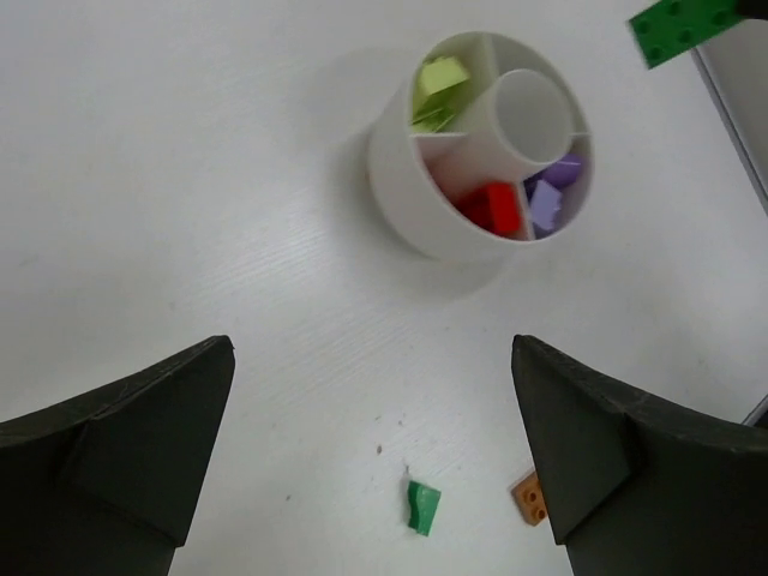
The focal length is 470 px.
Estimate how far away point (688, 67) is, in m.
0.555
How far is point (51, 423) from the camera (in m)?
0.082
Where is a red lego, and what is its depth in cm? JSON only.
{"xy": [495, 207], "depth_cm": 29.7}
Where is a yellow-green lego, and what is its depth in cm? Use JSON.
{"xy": [439, 87], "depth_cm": 30.3}
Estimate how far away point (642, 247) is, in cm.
47.8
